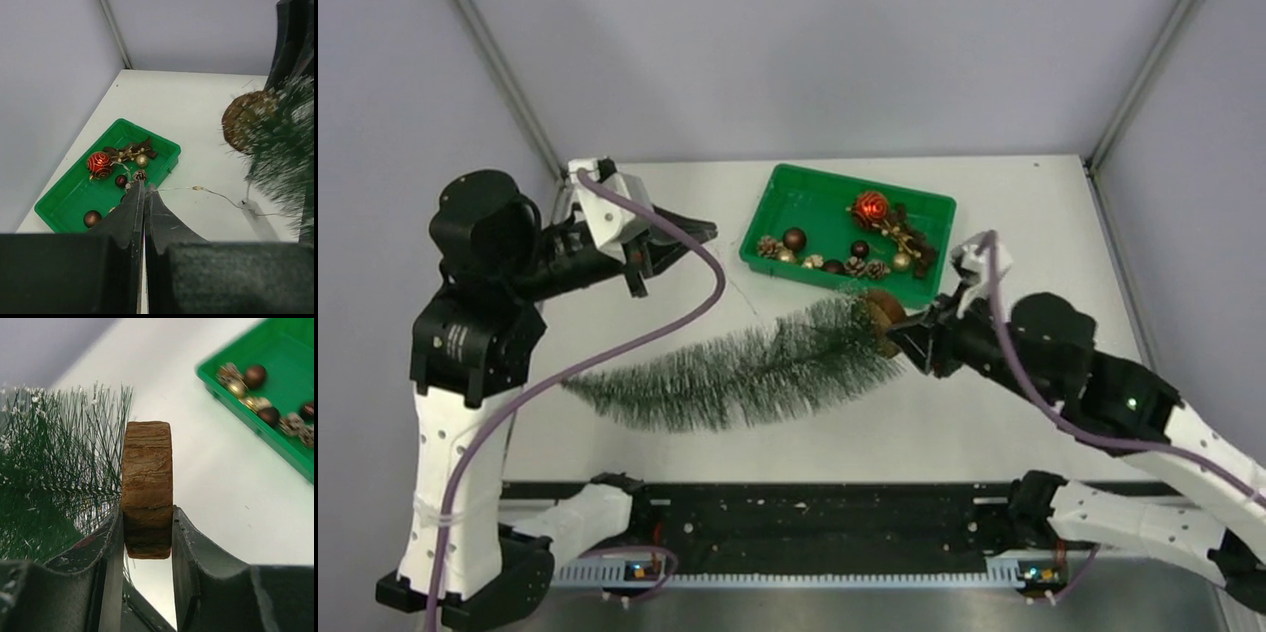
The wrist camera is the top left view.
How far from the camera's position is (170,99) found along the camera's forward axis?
2.917 feet

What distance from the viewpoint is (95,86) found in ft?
3.097

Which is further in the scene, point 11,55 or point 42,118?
point 42,118

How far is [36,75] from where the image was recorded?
0.709 metres

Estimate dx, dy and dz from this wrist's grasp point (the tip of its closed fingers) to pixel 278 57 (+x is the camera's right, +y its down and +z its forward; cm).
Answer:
(15.4, -13.8, 16.4)

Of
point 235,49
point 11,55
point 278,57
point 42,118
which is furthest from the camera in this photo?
point 235,49

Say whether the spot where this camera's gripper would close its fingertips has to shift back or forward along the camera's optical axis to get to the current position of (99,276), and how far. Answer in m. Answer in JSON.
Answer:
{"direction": "back", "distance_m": 0.116}

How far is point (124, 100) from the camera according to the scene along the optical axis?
0.948 meters

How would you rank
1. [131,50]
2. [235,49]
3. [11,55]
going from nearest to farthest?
[11,55], [235,49], [131,50]

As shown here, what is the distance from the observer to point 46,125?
0.771 meters

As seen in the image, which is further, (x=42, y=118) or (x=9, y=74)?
(x=42, y=118)

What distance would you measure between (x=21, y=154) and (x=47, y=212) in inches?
7.15

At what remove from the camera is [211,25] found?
0.822 meters

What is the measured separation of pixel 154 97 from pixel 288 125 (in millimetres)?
732

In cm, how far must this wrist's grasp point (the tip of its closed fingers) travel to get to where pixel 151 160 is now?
60.4

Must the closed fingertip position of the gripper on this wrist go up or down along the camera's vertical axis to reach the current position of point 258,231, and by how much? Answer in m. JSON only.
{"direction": "down", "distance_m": 0.147}

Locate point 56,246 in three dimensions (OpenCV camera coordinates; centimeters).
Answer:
(-1.3, 1.2, 3.2)

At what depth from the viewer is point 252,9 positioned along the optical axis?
73.9 centimetres

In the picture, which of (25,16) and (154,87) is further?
(154,87)

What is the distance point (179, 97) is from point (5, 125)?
1.787 ft

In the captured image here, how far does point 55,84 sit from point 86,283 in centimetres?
84.4

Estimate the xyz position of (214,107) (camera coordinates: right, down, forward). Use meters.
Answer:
(0.180, -0.156, 0.817)

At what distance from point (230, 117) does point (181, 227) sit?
243 millimetres

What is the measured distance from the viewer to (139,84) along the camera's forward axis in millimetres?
979

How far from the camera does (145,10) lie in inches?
33.97

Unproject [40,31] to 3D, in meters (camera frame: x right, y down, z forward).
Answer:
(-0.328, -0.355, 0.695)
